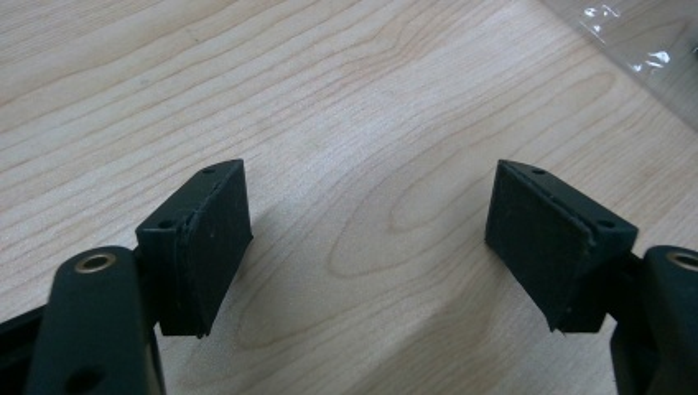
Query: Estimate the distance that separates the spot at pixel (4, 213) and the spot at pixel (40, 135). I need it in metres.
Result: 0.027
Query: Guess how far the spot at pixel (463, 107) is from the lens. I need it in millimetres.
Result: 125
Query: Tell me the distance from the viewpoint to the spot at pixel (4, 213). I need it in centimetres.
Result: 10.5
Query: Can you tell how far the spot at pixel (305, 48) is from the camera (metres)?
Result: 0.135
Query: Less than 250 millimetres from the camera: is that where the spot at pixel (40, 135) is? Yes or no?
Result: yes
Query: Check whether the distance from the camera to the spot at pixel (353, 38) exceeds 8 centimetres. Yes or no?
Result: yes
